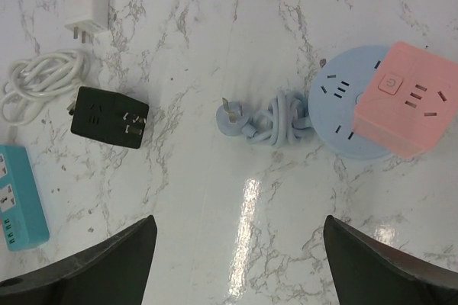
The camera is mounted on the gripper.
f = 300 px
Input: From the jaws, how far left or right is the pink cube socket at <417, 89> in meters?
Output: Looks like 0.122m right.
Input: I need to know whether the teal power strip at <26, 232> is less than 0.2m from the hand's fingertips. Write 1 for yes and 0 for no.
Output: 0
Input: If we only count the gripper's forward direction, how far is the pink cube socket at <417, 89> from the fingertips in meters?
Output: 0.098m.
